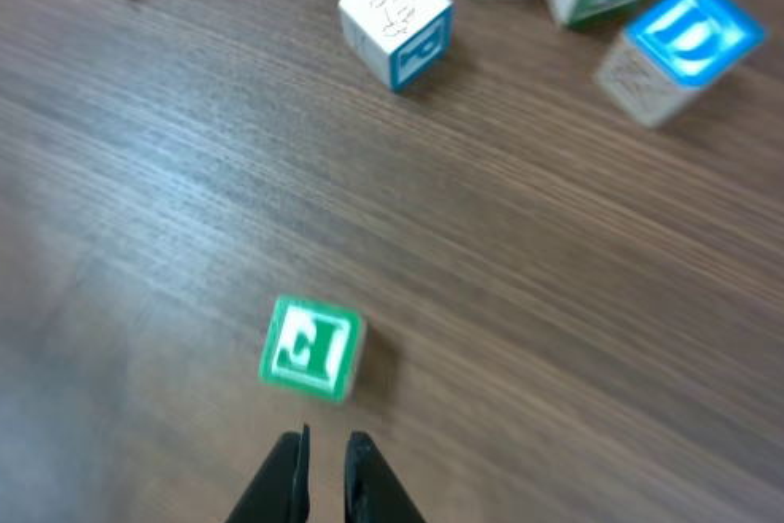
In the picture, would the blue-faced cube near <692, 37> be moved right or left to get to the green cube near <318, 331>?
[A] left
[B] right
[A]
Is the green cube near <318, 331> thinner than 0.014 metres across?
[A] Yes
[B] No
[B]
The green cube near <318, 331> won't move. To reach it, does the blue-faced cube near <692, 37> go up or down in the image?
[A] up
[B] down
[B]
